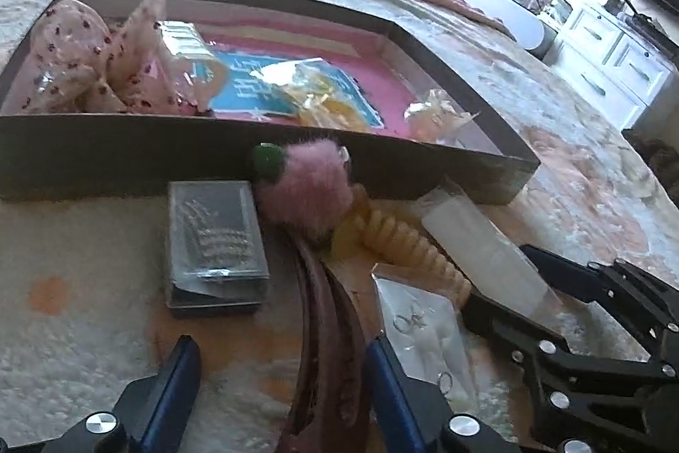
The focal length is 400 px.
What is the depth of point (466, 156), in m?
0.19
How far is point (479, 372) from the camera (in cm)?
14.0
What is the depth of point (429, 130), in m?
0.24
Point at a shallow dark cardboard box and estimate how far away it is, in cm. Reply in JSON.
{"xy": [43, 157], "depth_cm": 12.7}
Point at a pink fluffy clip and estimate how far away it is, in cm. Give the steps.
Position in the image: (305, 186)
Endpoints: (255, 193), (350, 186)
Apparent size = √((350 − 255)² + (193 − 186)²) = 95 px
Physical size ≈ 3.5 cm
Depth = focal length × physical size / apparent size = 400 × 3.5 / 95 = 14.7 cm
